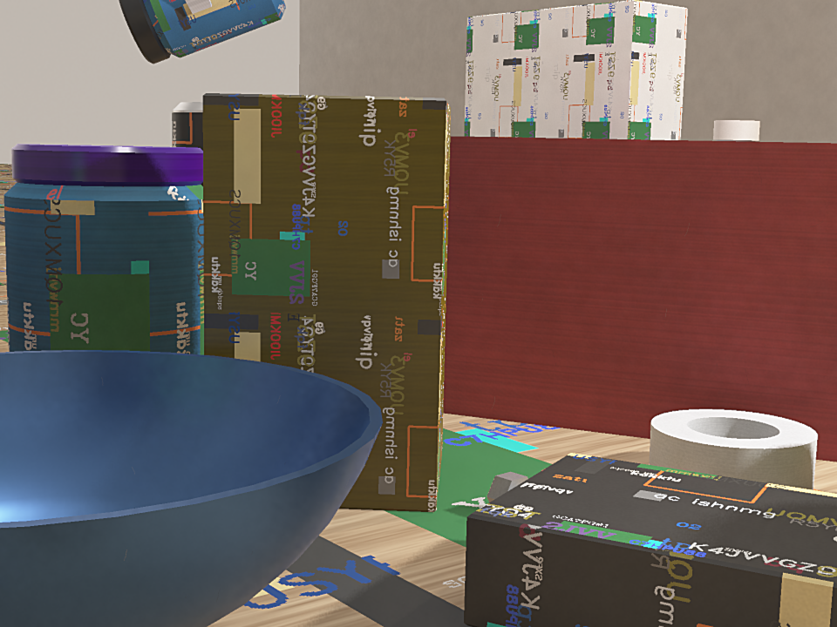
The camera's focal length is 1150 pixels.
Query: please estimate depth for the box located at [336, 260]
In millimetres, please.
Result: ~356mm.
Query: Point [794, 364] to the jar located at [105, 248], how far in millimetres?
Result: ~264mm.
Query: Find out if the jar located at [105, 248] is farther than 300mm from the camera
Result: Yep.
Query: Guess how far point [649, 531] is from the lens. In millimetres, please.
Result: ~266mm.
